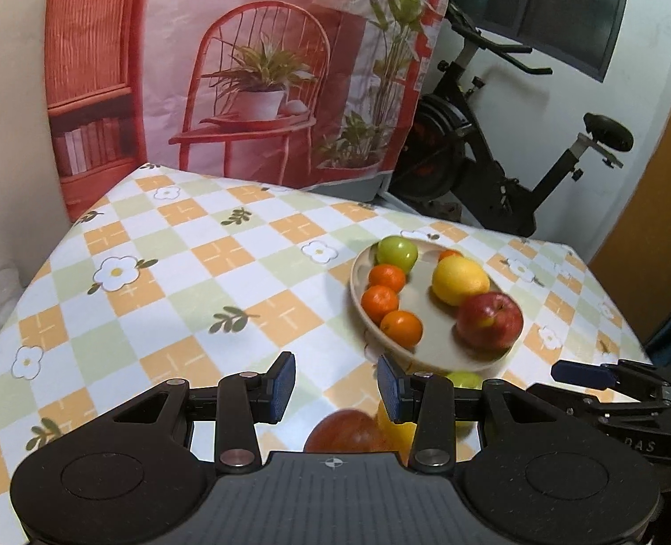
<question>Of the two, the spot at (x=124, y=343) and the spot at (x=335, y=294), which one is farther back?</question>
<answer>That would be the spot at (x=335, y=294).</answer>
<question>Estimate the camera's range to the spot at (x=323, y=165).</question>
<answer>Roughly 43.6 inches from the viewpoint.</answer>
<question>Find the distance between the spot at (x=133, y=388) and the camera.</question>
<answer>Maybe 8.7 inches.</answer>
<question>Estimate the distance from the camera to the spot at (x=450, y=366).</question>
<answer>I'd estimate 11.9 inches.</answer>
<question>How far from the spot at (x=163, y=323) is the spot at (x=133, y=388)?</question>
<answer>Around 2.8 inches.</answer>
